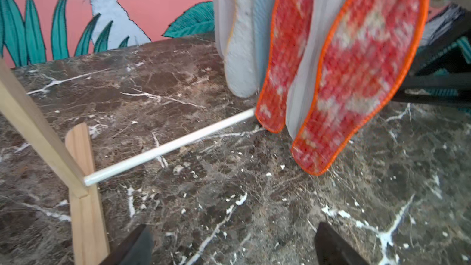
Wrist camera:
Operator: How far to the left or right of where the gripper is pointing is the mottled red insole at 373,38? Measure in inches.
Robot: 4.9 right
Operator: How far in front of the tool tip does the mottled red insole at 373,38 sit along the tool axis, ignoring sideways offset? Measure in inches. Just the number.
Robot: 5.0
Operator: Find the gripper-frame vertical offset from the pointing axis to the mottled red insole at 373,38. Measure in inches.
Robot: 2.6 up
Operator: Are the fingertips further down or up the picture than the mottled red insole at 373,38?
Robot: down
